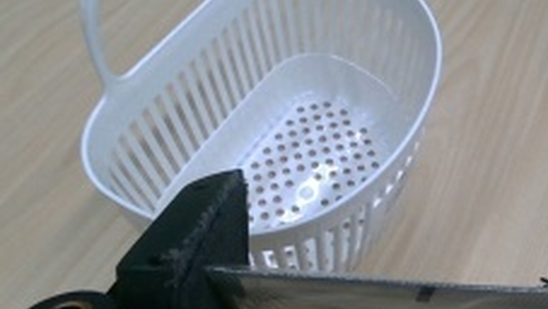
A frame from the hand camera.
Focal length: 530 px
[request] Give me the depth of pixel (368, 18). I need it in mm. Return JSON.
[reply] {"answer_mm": 273}
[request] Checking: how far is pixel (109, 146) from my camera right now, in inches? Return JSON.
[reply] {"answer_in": 8.8}
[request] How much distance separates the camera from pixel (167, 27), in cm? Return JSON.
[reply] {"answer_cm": 39.0}
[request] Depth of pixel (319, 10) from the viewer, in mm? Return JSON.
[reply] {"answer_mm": 288}
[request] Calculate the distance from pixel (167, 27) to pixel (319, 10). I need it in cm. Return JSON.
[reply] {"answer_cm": 14.2}
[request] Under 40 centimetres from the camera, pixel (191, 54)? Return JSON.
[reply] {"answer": true}
